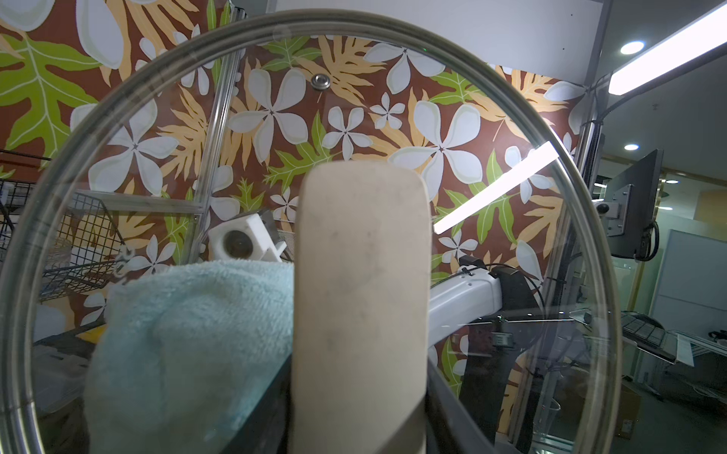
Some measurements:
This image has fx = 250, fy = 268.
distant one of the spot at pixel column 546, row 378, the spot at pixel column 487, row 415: spot at pixel column 546, row 378
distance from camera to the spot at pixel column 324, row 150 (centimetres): 72.6
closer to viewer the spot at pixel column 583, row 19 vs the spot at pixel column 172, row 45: spot at pixel column 172, row 45
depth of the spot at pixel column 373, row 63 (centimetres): 70.8
